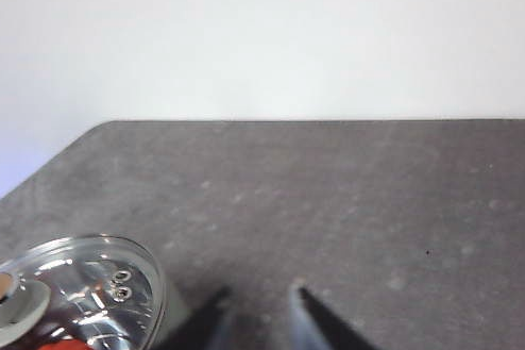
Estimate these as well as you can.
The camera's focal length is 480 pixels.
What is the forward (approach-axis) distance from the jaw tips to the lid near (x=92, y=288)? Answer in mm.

301 mm

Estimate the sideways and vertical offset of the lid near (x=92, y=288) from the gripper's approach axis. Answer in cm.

left: 17 cm, down: 18 cm

